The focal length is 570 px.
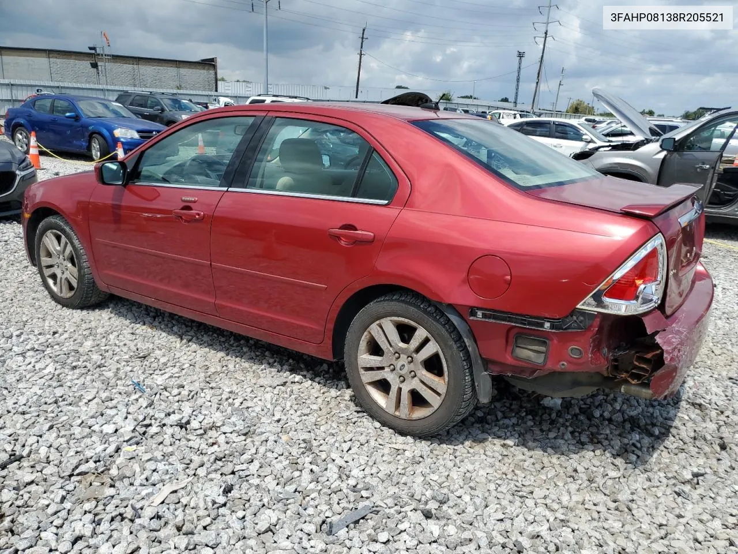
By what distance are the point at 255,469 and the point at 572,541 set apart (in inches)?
57.4

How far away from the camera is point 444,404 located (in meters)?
2.84

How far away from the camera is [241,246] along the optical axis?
11.1 feet

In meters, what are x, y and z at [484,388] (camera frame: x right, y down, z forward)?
(0.56, 0.53, 2.73)

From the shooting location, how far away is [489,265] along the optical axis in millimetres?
2535

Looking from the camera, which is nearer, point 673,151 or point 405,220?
point 405,220

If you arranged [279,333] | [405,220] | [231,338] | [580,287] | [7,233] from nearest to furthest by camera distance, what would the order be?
[580,287], [405,220], [279,333], [231,338], [7,233]

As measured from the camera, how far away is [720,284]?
5836 mm

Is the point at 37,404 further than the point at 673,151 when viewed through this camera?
No

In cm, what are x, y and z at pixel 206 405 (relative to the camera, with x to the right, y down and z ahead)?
(-94, 75, 329)

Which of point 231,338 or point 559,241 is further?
point 231,338

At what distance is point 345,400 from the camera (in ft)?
11.2

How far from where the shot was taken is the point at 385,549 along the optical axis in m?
2.30

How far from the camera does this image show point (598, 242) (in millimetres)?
2359

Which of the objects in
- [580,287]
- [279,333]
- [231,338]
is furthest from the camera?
[231,338]

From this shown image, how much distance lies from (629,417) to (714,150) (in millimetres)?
5611

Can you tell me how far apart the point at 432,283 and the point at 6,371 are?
9.23 feet

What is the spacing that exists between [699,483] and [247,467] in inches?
85.4

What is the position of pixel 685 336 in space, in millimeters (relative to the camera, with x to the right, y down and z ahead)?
(1458, 275, 2615)

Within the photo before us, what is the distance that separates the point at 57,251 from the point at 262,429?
2720mm

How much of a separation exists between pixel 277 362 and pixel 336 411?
2.49ft

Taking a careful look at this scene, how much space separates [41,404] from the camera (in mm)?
3230

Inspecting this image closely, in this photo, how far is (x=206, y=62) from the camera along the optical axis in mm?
59594
